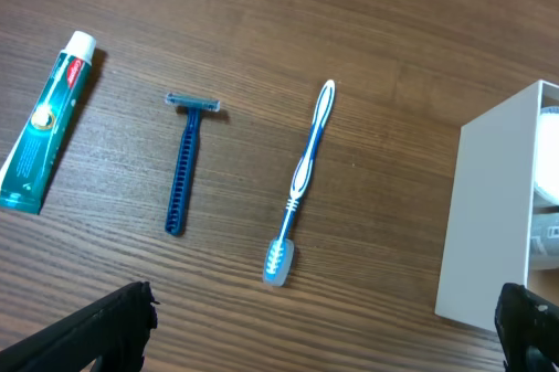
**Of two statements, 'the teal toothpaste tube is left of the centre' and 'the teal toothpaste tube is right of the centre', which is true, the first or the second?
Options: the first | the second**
the first

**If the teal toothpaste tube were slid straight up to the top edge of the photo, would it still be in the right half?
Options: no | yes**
no

